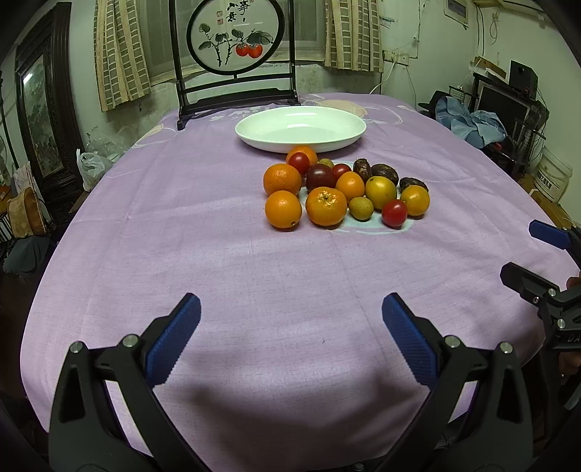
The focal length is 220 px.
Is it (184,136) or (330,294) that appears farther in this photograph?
(184,136)

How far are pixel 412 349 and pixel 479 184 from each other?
1.271ft

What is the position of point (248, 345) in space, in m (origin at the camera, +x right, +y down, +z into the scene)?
(-0.030, 0.082, 0.143)

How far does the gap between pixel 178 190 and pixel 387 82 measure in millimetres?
1405

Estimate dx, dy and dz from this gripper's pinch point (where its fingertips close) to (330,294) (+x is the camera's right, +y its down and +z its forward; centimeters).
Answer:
(3.3, 1.7, 4.2)

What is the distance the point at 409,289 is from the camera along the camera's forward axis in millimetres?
168

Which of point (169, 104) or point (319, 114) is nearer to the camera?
point (319, 114)

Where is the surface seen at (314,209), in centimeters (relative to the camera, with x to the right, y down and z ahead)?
(2.4, -2.1, 22.1)

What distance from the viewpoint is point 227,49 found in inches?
18.13

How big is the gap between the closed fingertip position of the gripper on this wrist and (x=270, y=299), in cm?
4.8

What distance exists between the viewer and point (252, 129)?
1.406 ft

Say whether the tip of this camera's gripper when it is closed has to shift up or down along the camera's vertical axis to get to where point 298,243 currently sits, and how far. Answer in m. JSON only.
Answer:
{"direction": "up", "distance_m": 0.022}

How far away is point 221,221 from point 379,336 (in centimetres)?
19.4

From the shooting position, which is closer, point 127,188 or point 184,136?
point 127,188

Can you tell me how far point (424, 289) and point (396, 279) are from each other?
0.094 feet

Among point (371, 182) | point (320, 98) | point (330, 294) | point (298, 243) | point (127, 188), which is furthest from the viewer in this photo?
point (320, 98)

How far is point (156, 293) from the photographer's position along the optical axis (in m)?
0.17

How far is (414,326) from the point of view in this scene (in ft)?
0.24

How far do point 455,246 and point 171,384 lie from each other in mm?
298

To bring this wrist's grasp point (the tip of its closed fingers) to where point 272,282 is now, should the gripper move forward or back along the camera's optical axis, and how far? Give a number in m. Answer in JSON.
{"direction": "forward", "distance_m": 0.053}

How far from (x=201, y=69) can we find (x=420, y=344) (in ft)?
4.46

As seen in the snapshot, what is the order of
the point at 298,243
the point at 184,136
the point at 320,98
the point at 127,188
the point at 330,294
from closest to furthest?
the point at 330,294 → the point at 298,243 → the point at 127,188 → the point at 184,136 → the point at 320,98

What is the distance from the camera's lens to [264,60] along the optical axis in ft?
1.57

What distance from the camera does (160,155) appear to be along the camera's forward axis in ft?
1.25

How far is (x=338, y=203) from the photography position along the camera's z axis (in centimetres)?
21.8

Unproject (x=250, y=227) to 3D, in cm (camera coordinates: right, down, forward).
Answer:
(-4.2, -0.3, 23.4)

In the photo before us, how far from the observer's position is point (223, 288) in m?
0.18
